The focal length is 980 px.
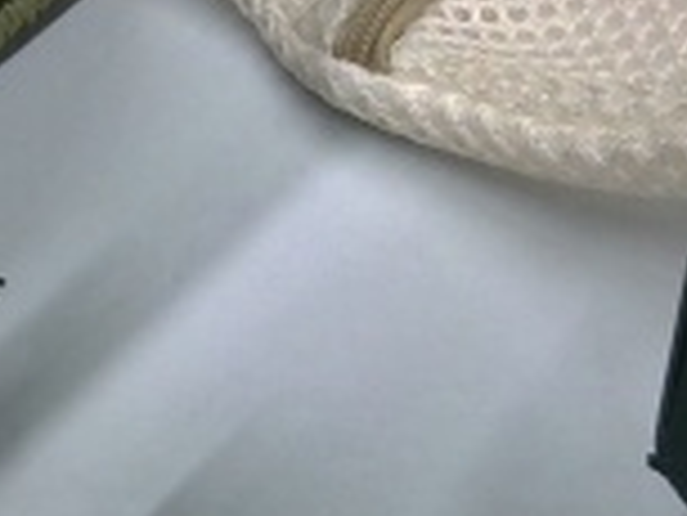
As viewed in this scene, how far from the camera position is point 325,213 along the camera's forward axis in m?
0.140

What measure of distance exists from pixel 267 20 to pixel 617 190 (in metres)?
0.059

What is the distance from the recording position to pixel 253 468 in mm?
119

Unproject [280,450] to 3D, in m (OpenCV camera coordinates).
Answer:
(-0.008, 0.024, 0.120)

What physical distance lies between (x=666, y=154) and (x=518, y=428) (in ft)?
0.127

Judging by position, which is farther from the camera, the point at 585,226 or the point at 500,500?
the point at 585,226

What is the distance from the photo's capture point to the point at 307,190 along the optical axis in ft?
0.464

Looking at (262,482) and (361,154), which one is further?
(361,154)

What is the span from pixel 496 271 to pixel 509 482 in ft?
0.098

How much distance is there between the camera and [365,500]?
116mm

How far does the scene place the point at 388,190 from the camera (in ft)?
0.463

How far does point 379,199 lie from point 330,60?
0.023 metres

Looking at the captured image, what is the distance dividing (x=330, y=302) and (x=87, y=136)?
0.048 meters

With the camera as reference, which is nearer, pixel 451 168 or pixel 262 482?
pixel 262 482

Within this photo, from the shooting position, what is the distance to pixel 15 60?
0.517ft

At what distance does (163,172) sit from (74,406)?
3.9 centimetres

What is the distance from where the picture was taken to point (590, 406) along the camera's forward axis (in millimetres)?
122

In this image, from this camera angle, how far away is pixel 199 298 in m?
0.132

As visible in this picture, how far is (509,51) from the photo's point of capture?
0.143 m

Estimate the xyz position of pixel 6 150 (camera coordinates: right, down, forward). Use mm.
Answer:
(-52, -16, 147)

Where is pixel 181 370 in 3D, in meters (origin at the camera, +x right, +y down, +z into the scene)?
(-0.022, 0.015, 0.127)
